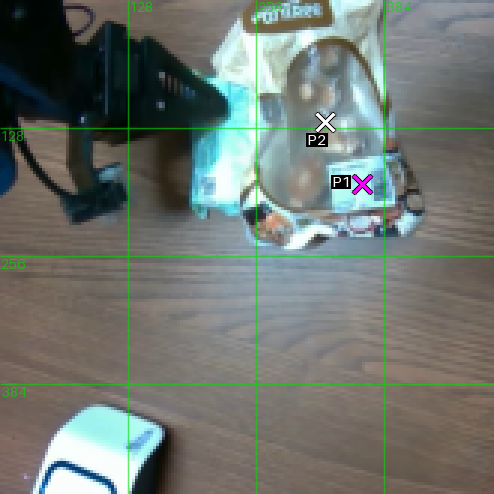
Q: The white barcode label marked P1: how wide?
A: Probably around 4.7 cm.
